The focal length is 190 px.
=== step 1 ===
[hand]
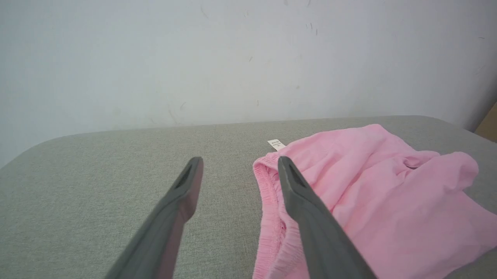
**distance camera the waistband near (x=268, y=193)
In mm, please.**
232

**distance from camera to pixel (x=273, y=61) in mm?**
521

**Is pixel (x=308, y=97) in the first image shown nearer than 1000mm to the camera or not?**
yes

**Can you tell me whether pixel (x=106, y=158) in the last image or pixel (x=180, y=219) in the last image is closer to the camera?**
pixel (x=180, y=219) in the last image

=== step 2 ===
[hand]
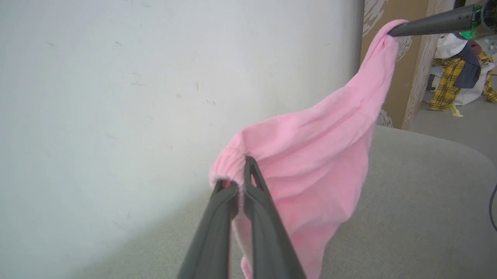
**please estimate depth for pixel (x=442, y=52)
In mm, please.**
1047

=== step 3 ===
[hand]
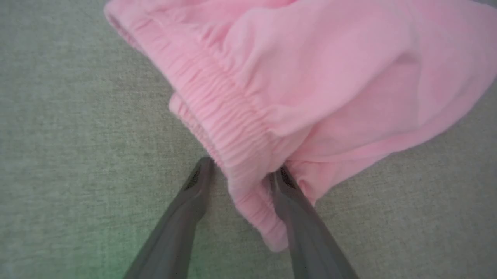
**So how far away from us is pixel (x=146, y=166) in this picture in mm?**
86

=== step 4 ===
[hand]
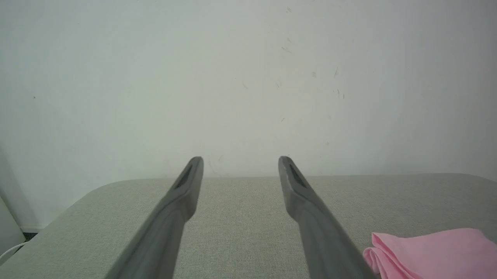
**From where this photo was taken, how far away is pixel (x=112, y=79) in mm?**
514

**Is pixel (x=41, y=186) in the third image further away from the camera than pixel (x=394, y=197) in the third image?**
no

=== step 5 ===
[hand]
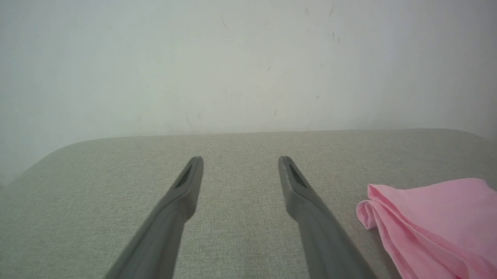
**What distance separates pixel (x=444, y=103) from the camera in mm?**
621

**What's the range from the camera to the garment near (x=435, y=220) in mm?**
176

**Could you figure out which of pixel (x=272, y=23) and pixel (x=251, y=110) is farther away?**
pixel (x=251, y=110)

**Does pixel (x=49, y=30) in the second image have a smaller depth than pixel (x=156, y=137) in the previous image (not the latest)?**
yes

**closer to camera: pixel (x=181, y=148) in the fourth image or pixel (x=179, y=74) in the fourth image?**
pixel (x=179, y=74) in the fourth image

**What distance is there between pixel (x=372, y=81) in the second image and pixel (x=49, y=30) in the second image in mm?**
530

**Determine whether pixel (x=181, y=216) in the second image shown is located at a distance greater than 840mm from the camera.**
no

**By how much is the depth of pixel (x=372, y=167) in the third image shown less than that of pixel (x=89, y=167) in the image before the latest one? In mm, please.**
511

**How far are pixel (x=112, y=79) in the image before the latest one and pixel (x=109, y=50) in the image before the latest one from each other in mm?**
73

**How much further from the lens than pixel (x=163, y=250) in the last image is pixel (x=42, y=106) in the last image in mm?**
437

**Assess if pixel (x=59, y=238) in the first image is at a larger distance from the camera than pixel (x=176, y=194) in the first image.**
yes

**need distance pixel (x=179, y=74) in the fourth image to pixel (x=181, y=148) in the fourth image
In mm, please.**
222

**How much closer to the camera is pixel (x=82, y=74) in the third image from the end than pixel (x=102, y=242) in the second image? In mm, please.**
405

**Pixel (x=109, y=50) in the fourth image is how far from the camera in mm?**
487

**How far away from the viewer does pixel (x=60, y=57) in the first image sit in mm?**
424

